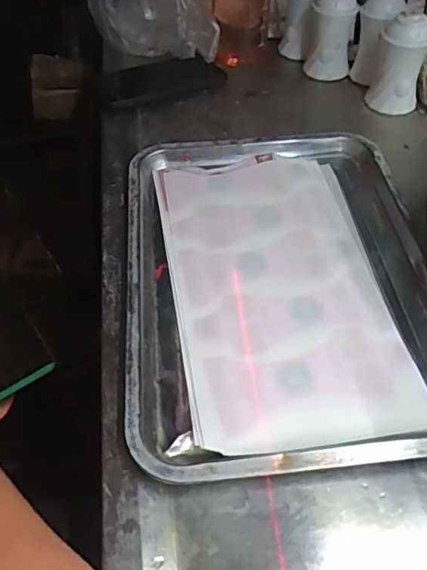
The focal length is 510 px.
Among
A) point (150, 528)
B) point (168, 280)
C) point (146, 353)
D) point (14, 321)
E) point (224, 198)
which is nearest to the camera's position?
point (150, 528)

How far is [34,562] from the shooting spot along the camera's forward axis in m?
0.231

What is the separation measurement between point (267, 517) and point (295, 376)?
0.098 meters

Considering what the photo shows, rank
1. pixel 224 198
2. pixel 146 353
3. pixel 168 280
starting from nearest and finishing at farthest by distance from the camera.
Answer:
pixel 146 353
pixel 168 280
pixel 224 198

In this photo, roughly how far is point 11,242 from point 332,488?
496 millimetres

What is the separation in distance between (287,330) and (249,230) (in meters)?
0.114

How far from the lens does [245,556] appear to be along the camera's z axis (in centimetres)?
30.9

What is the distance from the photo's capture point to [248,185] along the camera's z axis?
1.687 feet

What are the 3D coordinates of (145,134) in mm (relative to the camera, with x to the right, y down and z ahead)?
(-79, -174, 589)

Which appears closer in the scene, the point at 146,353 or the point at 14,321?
the point at 146,353

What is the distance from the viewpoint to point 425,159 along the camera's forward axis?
55.0 cm

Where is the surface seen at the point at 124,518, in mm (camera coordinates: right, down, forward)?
(-53, 140, 316)

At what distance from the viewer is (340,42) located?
2.073 ft

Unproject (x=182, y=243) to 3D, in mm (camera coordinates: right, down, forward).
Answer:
(-28, -38, 468)

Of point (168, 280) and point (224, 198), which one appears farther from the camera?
point (224, 198)

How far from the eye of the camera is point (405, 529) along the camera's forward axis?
1.043 feet

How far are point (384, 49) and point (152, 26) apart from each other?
1.005ft

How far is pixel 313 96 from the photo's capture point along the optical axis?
0.647 m

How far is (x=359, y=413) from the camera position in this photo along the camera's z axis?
14.08 inches

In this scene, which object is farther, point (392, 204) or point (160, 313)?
point (392, 204)

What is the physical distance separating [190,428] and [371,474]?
0.120 m

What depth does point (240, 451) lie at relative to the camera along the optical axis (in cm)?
33.3

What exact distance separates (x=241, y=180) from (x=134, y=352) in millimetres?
229
